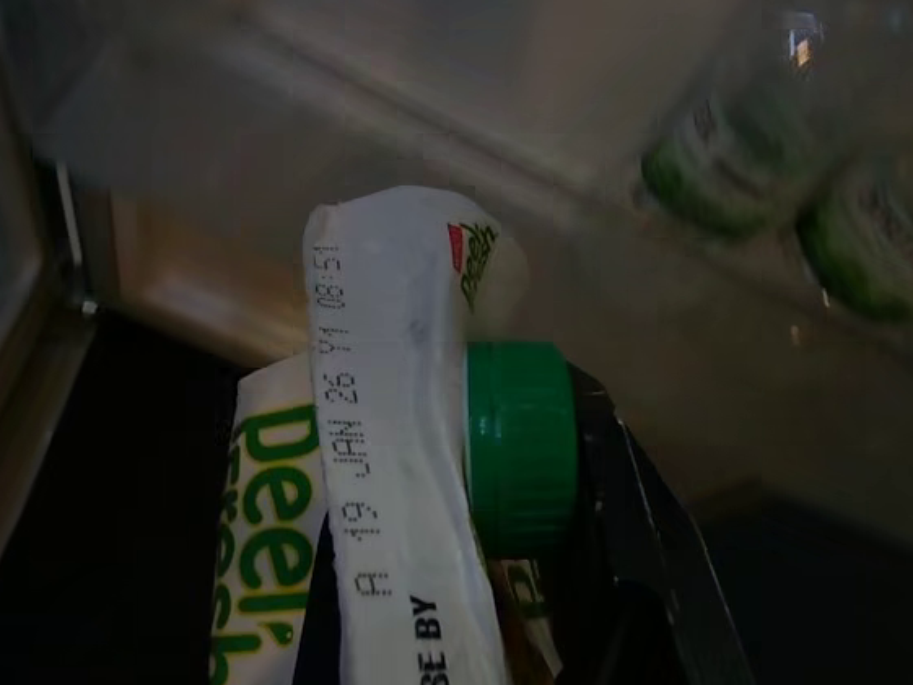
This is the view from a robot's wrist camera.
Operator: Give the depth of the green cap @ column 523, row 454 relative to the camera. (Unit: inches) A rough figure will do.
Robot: The green cap @ column 523, row 454 sits about 3in away.
